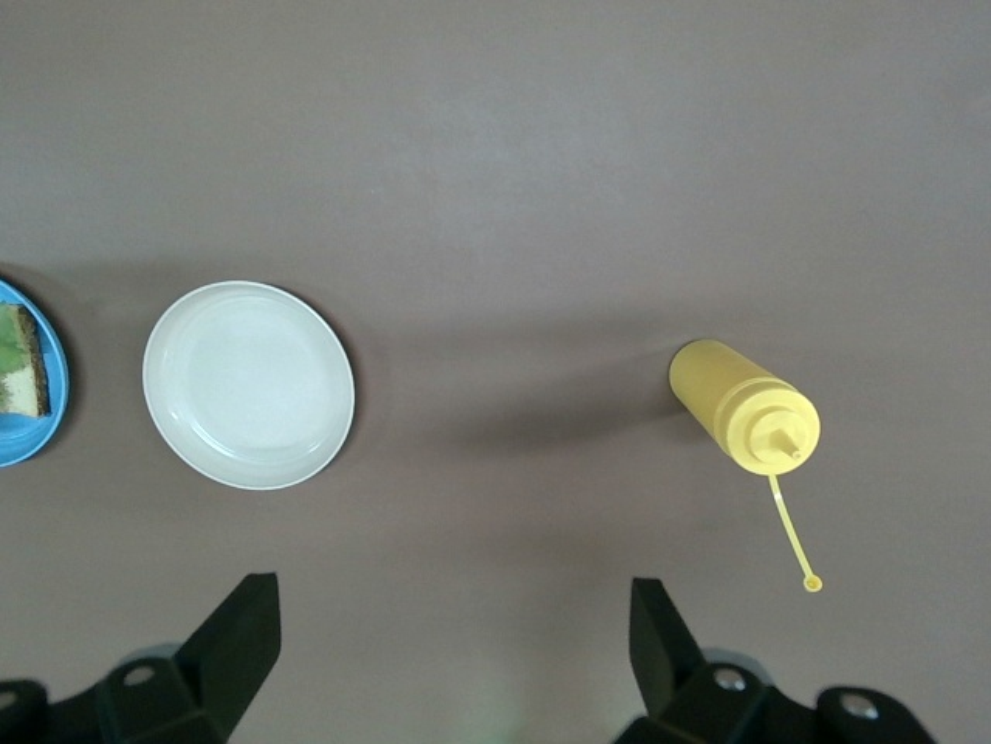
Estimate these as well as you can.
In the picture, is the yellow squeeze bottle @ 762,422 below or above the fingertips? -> In the picture, the yellow squeeze bottle @ 762,422 is above the fingertips.
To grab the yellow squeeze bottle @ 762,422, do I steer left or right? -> Right, as far as I can tell.
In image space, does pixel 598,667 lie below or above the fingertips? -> In the picture, pixel 598,667 is below the fingertips.
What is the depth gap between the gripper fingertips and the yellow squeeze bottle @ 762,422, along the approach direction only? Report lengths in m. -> 0.221 m from the fingertips.
